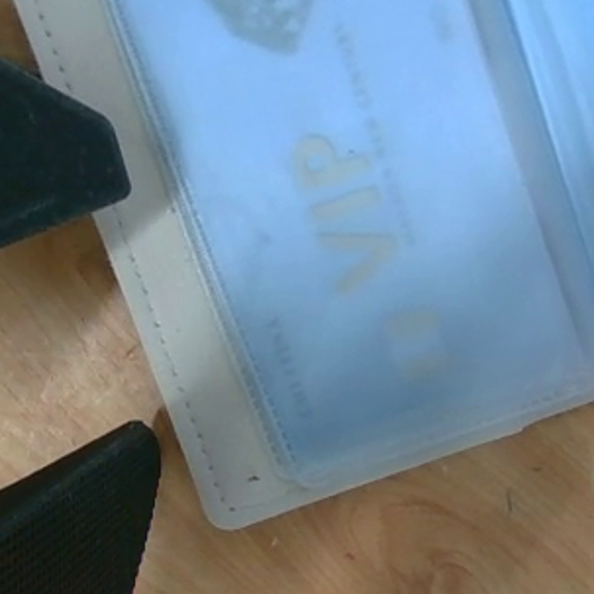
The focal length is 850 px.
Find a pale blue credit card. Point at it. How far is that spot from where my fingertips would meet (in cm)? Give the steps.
Where the fingertips would meet: pixel (375, 449), depth ≈ 14.9 cm
Pale blue credit card: pixel (298, 30), depth ≈ 13.8 cm
Forward = object depth − fingertip depth = 13.8 − 14.9 = -1.1 cm
Right of the fingertips ≈ -1.2 cm
Down from the fingertips ≈ -7.0 cm
Distance = √(forward² + right² + down²) = √((-1.1)² + (-1.2)² + (-7.0)²) = 7.2 cm
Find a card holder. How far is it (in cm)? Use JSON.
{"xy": [565, 126], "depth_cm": 14.1}
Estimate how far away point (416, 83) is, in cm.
13.9
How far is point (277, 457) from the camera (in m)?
0.15
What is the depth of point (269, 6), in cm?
13.8
